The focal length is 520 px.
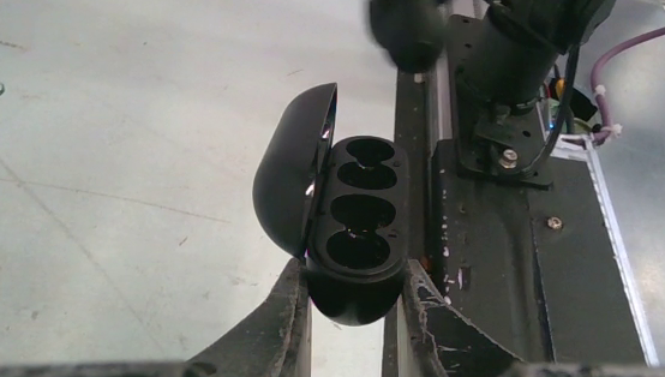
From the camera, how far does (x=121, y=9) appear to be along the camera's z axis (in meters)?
0.410

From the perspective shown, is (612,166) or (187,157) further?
(612,166)

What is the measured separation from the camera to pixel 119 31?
393 mm

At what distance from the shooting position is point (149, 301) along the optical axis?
0.261m

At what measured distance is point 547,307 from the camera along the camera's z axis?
28.8 centimetres

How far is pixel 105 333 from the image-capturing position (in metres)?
0.247

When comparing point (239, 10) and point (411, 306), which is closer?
point (411, 306)

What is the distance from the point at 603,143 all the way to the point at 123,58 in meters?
0.368

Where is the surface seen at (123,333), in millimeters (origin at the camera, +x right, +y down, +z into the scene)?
(-99, 69, 249)

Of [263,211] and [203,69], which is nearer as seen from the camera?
[263,211]

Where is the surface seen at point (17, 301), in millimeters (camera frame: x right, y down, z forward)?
(-147, 54, 251)

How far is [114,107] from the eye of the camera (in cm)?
34.3

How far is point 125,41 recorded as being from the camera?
387 mm

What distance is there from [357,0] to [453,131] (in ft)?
0.597

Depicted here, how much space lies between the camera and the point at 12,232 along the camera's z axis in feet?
0.898

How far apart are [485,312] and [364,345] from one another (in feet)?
0.242

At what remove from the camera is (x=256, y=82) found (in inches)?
15.07

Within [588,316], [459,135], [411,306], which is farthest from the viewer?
[459,135]

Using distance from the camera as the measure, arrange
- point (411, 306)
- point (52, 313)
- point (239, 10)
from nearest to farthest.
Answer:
point (411, 306) < point (52, 313) < point (239, 10)

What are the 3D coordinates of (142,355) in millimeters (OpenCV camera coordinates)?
(-88, 78, 243)

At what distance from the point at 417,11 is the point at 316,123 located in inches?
1.98

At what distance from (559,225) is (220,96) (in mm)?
246

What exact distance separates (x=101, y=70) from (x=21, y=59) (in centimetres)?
5.0
